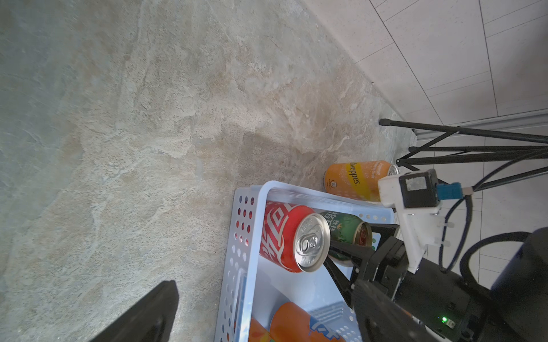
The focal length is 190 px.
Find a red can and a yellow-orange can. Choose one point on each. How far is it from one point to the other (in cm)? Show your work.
Red can: pixel (284, 236), depth ≈ 17.5 cm
Yellow-orange can: pixel (356, 180), depth ≈ 31.8 cm
Difference across the image ≈ 14.2 cm
Depth difference = 31.8 - 17.5 = 14.3 cm
Total distance = √(difference across the image² + depth difference²) = √(14.2² + 14.3²) = 20.2 cm
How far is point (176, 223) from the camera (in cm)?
21.8
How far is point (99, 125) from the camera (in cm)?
17.7
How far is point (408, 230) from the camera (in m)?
0.197
